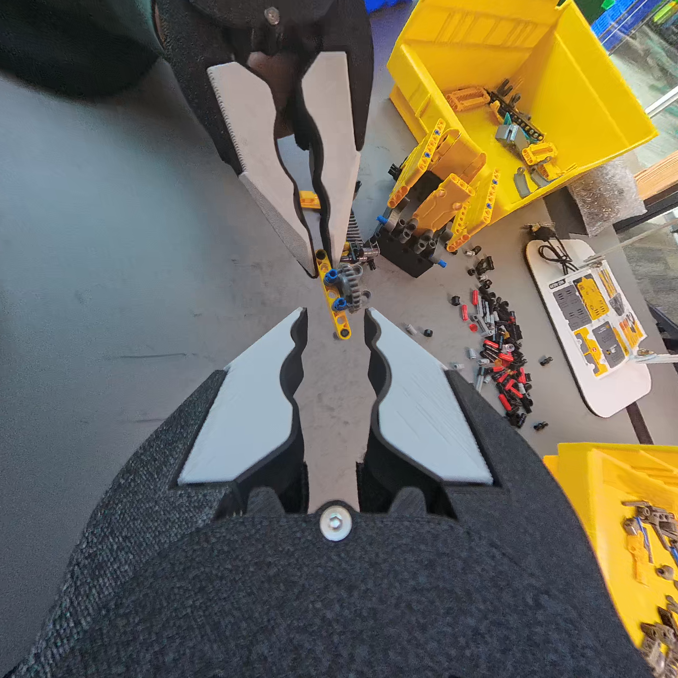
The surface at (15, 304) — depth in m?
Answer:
About 0.152m.
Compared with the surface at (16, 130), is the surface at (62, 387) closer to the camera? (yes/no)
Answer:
Yes.
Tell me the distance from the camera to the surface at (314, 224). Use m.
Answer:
About 0.245m.
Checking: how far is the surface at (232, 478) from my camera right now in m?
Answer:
About 0.063m.
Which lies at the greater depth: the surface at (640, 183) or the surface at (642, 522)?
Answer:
The surface at (640, 183).
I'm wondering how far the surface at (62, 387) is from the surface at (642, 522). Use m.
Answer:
About 0.507m.
